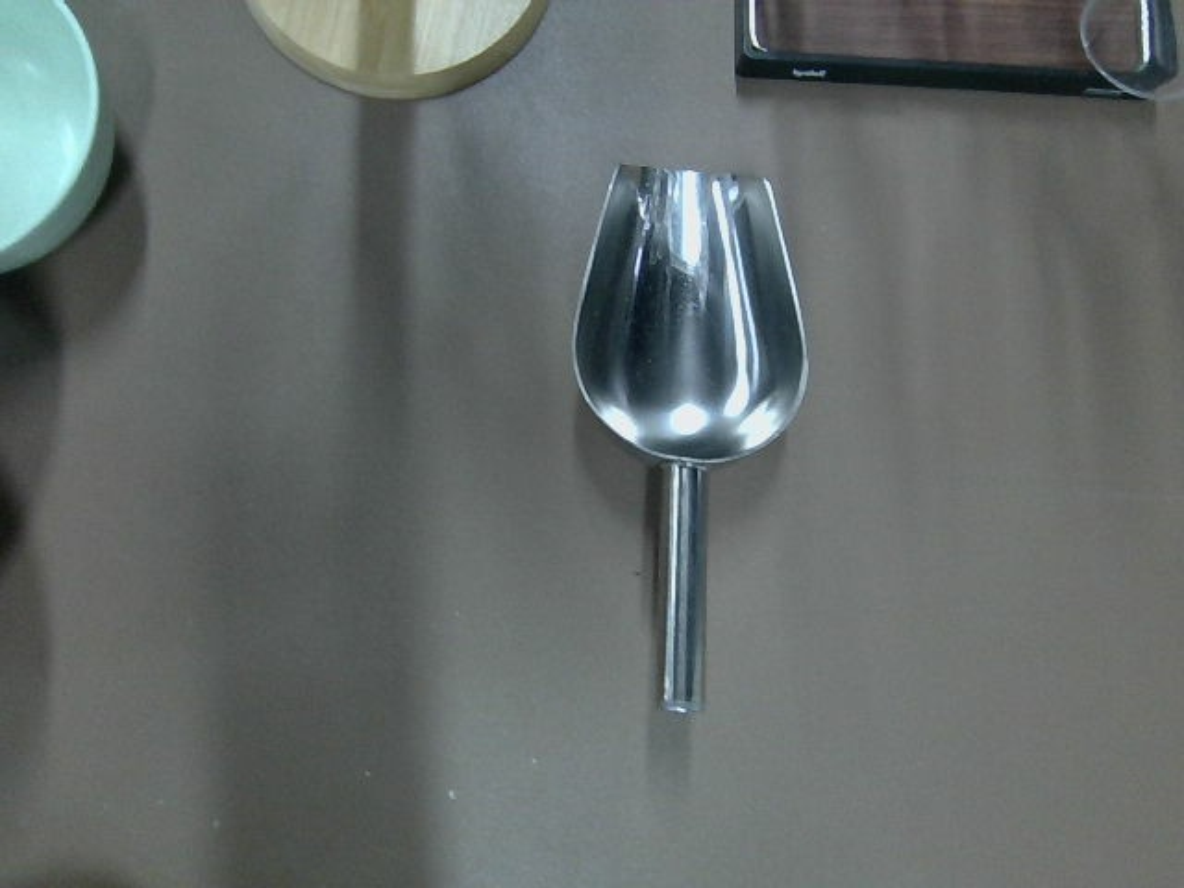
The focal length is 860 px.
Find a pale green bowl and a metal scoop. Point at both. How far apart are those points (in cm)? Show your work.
Pale green bowl: pixel (56, 124), depth ≈ 37.4 cm
Metal scoop: pixel (689, 322), depth ≈ 36.9 cm
Offset in the image plane ≈ 29.1 cm
Depth offset = 37.4 - 36.9 = 0.5 cm
Distance = √(offset in the image plane² + depth offset²) = √(29.1² + 0.5²) = 29.1 cm
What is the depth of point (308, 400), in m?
0.378
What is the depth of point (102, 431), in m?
0.370
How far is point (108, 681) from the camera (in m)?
0.358
